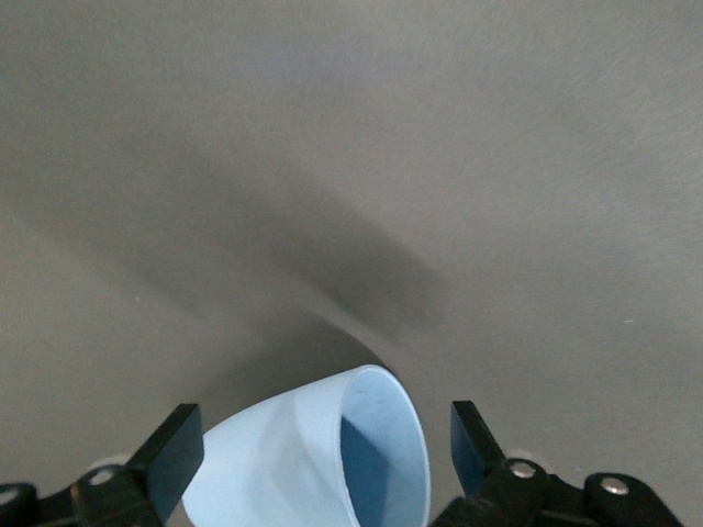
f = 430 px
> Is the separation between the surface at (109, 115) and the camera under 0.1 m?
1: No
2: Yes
1
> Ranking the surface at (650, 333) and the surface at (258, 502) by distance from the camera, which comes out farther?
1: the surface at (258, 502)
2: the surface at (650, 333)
2
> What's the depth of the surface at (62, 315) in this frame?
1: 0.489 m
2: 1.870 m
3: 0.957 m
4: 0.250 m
4
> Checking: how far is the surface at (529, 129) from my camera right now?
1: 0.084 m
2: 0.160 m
2
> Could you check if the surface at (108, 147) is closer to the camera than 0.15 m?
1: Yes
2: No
2
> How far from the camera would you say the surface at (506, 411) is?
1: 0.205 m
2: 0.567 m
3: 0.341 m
1
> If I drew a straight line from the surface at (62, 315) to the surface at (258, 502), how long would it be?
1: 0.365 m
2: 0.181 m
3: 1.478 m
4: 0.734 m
2
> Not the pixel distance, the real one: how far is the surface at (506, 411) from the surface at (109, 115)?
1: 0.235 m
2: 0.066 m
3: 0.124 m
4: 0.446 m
1
